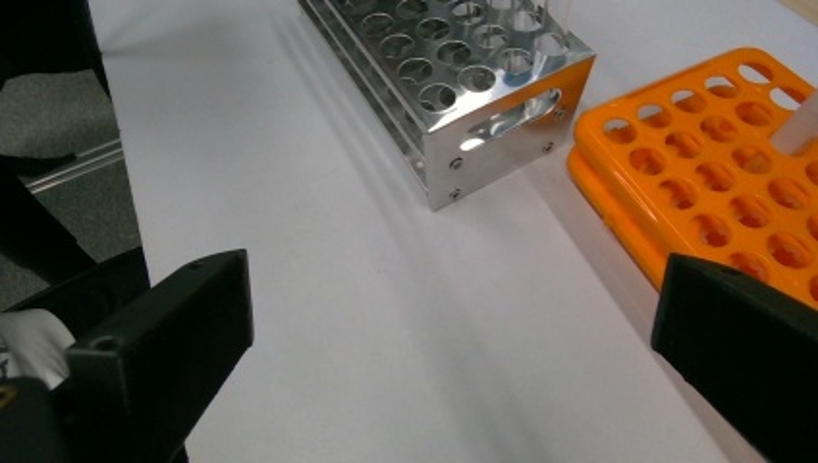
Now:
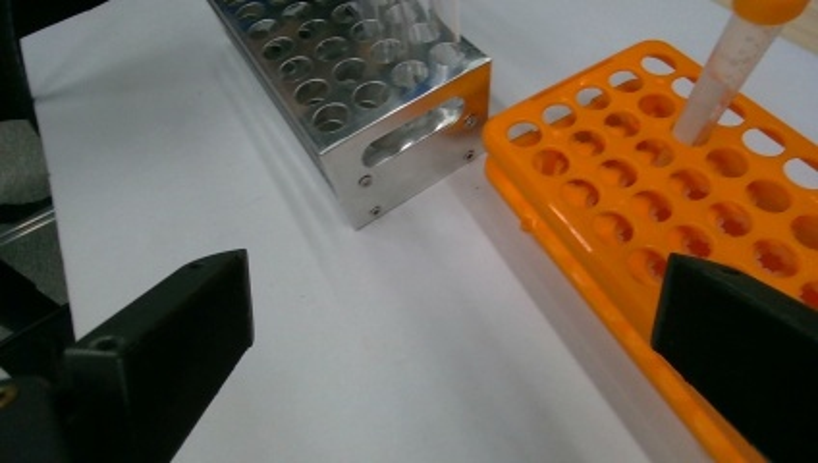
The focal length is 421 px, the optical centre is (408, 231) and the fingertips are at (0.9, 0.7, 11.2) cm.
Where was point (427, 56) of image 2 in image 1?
[531, 46]
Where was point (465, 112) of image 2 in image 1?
[559, 104]
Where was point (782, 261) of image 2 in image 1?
out of view
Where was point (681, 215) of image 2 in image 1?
[780, 223]
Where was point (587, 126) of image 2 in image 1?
[683, 128]
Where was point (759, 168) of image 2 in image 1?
out of view
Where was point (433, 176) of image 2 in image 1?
[512, 164]
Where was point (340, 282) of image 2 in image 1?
[417, 261]
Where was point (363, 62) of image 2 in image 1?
[466, 45]
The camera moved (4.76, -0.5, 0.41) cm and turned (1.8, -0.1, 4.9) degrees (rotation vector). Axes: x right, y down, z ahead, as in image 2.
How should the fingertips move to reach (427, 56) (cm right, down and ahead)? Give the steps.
Match in image 1: (531, 46)
Lens distortion: small
Corrected for the turn = (531, 46) rotated by (-1.8, 0.1, -4.9) degrees = (515, 52)
Parallax in x = 515 − 427 = 88 px
Pixels from centre = 515 − 408 = 107 px
Depth = (focal length × move right − pixels from centre × move ahead) ÷ parallax = (421 × 4.76 − 107 × 0.41) ÷ 88 = (2003.96 − 43.87) ÷ 88 = 1960.09 ÷ 88 = 22.3 cm
Right of the camera = (x − centre x) × depth ÷ focal length = (427 − 408) × 22.3 ÷ 421 = 1.0 cm
Down from the camera = (y − centre y) × depth ÷ focal length = (56 − 231) × 22.3 ÷ 421 = -9.3 cm
From the fingertips = (right, down, depth) − fingertips = (1.0, -9.3, 22.3) − (0.9, 0.7, 11.2) = (0.1, -10.0, 11.1) cm
Between the fingers? no
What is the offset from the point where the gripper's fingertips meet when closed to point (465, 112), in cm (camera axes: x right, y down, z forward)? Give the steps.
Match in image 1: (559, 104)
Lens distortion: small
Corrected for the turn = (559, 104) rotated by (-1.8, 0.1, -4.9) degrees = (548, 106)
Parallax in x = 548 − 465 = 83 px
Pixels from centre = 548 − 408 = 140 px
Depth = (focal length × move right − pixels from centre × move ahead) ÷ parallax = (421 × 4.76 − 140 × 0.41) ÷ 83 = (2003.96 − 57.4) ÷ 83 = 1946.56 ÷ 83 = 23.5 cm
Right of the camera = (x − centre x) × depth ÷ focal length = (465 − 408) × 23.5 ÷ 421 = 3.2 cm
Down from the camera = (y − centre y) × depth ÷ focal length = (112 − 231) × 23.5 ÷ 421 = -6.6 cm
From the fingertips = (right, down, depth) − fingertips = (3.2, -6.6, 23.5) − (0.9, 0.7, 11.2) = (2.3, -7.3, 12.3) cm
Between the fingers? no
